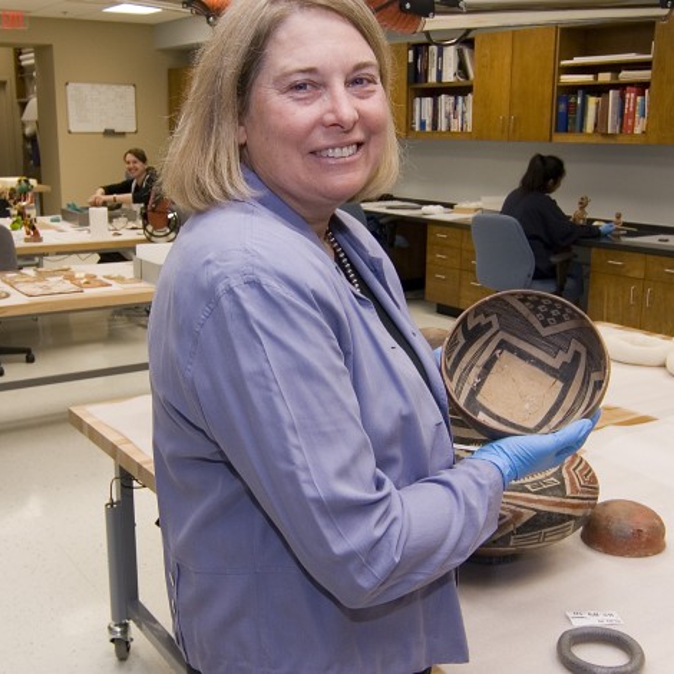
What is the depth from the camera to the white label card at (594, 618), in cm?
133.1
